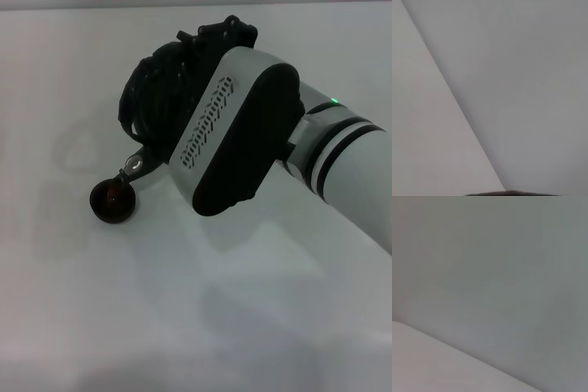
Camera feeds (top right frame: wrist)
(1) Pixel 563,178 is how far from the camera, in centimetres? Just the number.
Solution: 50.7
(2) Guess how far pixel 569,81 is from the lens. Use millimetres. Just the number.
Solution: 516
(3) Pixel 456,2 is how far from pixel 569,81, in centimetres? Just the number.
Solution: 22.9
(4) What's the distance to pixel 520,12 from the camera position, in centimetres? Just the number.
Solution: 57.7
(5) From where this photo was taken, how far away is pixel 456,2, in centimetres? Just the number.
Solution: 65.7
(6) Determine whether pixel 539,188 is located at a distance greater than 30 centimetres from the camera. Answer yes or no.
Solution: yes
